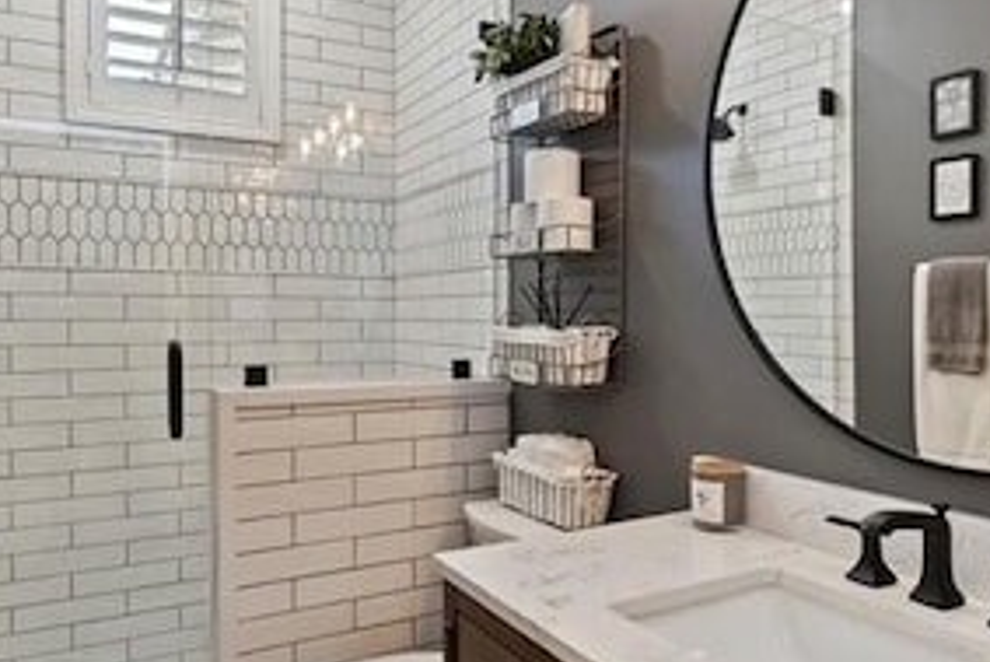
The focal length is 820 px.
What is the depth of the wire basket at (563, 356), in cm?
193.0
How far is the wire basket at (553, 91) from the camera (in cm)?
193.8
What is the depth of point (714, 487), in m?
1.562
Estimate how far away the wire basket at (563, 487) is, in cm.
193.6
